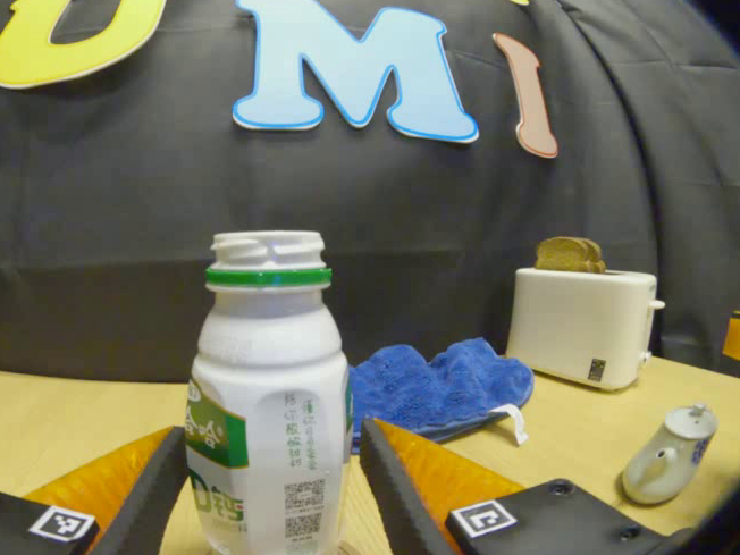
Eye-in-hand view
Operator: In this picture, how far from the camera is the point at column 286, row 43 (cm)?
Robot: 42.3cm
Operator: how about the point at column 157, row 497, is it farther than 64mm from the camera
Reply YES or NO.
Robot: YES
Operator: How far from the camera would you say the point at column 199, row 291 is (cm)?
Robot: 41.4cm
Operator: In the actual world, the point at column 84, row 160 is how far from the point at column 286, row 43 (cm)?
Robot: 34.8cm
